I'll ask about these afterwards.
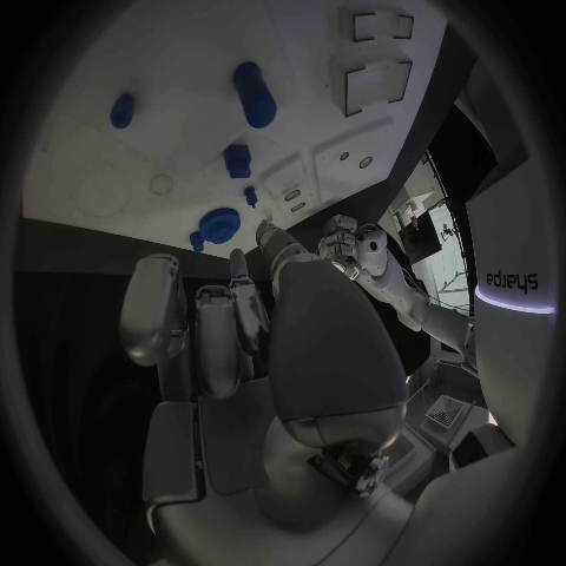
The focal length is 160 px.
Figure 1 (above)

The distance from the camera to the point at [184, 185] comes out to 5.3 inches.
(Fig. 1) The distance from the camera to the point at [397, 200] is 51.9 inches.
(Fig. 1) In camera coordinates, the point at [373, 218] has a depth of 20.7 inches.
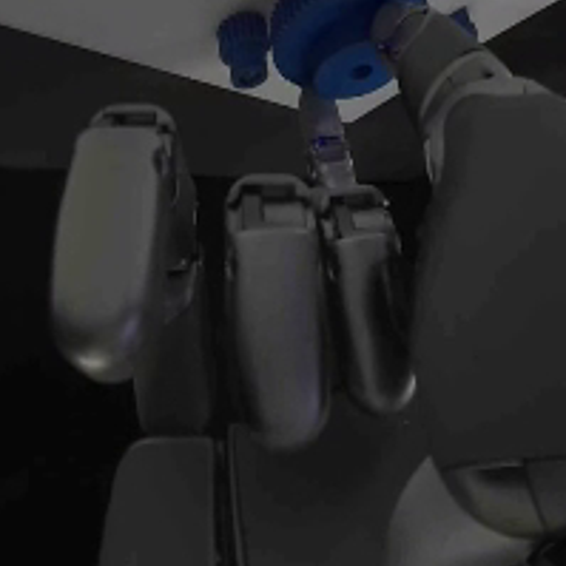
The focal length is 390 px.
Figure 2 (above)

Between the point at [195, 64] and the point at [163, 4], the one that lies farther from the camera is the point at [195, 64].
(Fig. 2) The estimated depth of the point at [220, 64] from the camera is 6.8 inches.
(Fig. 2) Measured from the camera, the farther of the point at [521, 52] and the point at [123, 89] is the point at [521, 52].
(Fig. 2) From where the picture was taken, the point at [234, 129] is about 9.6 inches away.
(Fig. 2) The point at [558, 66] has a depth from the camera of 12.4 inches.
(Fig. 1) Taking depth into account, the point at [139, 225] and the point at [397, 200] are 77.0 inches apart.
